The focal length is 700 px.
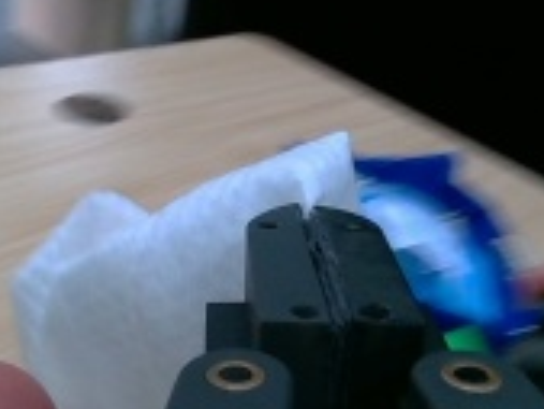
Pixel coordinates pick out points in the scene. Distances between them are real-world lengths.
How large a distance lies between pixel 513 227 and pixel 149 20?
168.7cm

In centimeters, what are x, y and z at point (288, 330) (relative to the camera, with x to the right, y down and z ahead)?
(0.2, 1.4, 7.9)

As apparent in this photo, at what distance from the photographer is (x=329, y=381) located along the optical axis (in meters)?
0.08

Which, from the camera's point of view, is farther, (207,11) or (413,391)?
(207,11)

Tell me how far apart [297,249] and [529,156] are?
906 millimetres

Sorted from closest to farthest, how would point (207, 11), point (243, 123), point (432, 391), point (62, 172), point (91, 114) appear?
point (432, 391), point (62, 172), point (91, 114), point (243, 123), point (207, 11)

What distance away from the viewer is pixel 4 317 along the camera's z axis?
301 mm

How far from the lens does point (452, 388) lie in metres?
0.07

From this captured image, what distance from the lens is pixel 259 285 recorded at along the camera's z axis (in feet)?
0.29

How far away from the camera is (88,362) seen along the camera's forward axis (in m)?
0.16

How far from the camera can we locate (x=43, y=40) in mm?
1875

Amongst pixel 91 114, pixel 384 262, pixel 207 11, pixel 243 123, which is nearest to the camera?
pixel 384 262

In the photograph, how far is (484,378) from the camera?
0.07 metres

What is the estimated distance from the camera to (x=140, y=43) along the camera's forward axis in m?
2.02

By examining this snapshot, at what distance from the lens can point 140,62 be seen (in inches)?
23.12

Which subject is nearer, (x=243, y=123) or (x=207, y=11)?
(x=243, y=123)

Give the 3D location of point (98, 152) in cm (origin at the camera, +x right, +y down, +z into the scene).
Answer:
(-11.1, -3.2, 44.4)

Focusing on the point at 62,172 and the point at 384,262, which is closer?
the point at 384,262

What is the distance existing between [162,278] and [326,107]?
0.46 m

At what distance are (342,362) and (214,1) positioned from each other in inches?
57.59

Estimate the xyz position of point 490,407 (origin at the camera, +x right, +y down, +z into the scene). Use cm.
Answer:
(2.1, 2.0, 6.8)

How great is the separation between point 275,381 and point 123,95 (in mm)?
481
